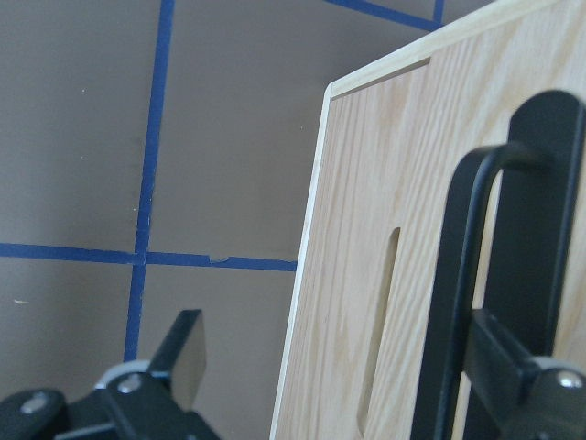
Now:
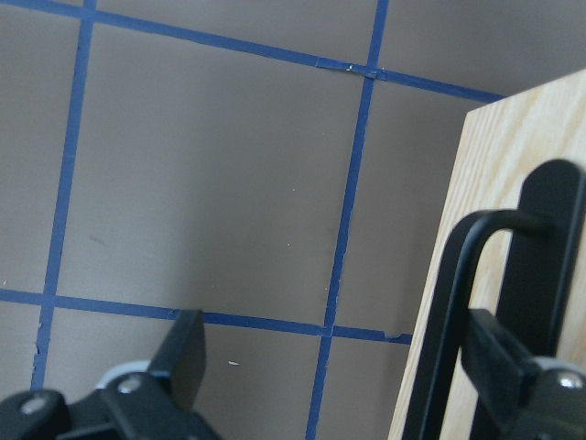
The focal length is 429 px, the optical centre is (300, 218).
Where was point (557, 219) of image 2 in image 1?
moved
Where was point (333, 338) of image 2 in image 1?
[148, 266]
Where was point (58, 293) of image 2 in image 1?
out of view
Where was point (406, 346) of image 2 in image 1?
[238, 271]
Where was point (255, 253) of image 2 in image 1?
[38, 168]
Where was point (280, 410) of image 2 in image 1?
[87, 352]
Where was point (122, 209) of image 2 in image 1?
out of view
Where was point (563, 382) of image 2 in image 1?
on the gripper
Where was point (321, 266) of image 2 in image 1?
[127, 182]
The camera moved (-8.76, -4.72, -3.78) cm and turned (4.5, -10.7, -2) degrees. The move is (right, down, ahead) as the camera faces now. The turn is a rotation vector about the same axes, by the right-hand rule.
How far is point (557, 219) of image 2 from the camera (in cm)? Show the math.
Same point in image 1: it moved, so can't triangulate
Depth ≈ 14.7 cm
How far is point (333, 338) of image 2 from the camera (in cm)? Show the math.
Same point in image 1: (148, 266)
Lens distortion: small
Corrected for the turn = (148, 266) rotated by (-4.5, 10.7, 2) degrees = (230, 294)
Shift in x = 230 − 333 = -103 px
Pixels from centre = 230 − 300 = -70 px
Depth = (focal length × move right − pixels from centre × move ahead) / shift = (429 × (-8.76) − (-70) × (-3.78)) / (-103) = (-3758.04 − 264.6) / (-103) = -4022.64 / (-103) = 39.1 cm
